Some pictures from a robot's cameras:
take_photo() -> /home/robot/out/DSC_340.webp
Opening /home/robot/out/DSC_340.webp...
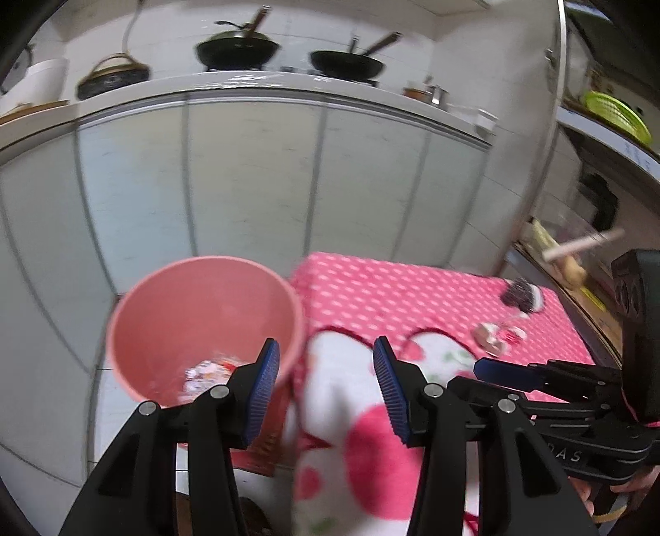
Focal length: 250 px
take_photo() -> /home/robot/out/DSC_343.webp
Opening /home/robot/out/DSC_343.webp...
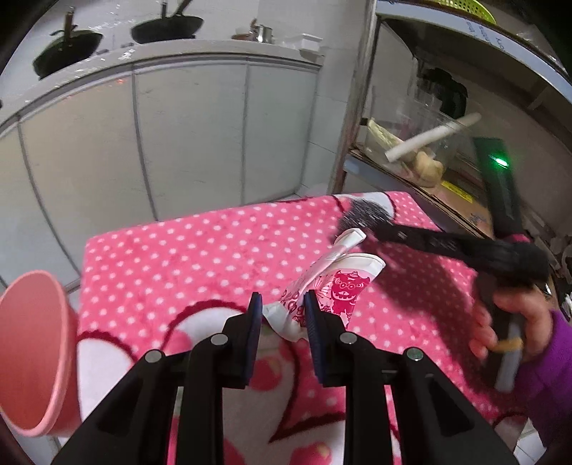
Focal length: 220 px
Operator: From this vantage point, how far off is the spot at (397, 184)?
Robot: 39.1 cm
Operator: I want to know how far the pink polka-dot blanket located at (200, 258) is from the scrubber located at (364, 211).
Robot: 18.8 cm
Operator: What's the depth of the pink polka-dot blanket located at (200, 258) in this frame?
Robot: 21.8 cm
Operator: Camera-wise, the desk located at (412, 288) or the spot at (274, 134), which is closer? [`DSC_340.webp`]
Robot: the desk located at (412, 288)
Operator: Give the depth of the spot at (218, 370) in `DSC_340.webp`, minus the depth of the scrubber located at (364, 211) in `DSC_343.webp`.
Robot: 10.5 cm
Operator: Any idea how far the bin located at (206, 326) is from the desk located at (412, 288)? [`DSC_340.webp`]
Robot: 31.4 cm
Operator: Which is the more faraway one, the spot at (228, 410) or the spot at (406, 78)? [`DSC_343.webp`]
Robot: the spot at (406, 78)
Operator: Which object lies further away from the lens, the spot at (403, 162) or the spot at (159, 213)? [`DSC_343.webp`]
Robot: the spot at (159, 213)
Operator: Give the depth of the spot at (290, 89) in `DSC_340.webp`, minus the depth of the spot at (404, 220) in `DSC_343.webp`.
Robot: 22.1 cm
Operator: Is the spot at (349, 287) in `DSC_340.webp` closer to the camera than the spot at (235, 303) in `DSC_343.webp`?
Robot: no
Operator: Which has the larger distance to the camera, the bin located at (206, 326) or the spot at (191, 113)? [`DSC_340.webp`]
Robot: the spot at (191, 113)
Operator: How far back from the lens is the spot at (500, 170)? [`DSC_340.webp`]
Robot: 84.7 cm
